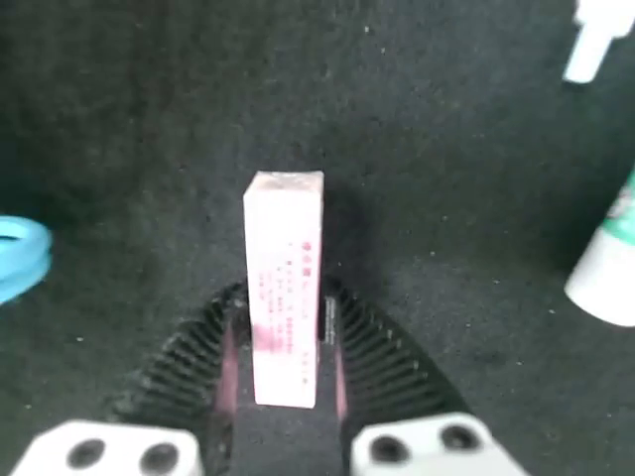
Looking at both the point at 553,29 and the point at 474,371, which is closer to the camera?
the point at 553,29

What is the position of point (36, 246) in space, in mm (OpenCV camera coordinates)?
(-72, 3, 118)

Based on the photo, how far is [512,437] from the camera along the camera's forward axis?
0.17m

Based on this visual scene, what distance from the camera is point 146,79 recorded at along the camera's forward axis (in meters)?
0.12

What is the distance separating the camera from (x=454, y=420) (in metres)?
0.08

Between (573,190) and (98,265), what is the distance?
0.14 meters

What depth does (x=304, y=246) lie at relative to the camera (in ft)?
0.34

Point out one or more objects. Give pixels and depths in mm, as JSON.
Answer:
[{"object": "pink eraser", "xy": [285, 269], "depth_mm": 109}]

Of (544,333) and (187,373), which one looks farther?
(544,333)

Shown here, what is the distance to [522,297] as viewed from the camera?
0.14 meters

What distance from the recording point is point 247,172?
125 millimetres

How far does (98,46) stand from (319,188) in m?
0.07

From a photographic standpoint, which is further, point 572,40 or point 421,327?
point 421,327

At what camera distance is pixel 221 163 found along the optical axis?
124 mm

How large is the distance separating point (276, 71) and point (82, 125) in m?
0.06

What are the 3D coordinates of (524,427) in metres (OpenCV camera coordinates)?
(0.077, 0.071, 0.164)

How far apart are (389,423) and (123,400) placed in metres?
0.05

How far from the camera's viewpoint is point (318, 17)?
107 mm
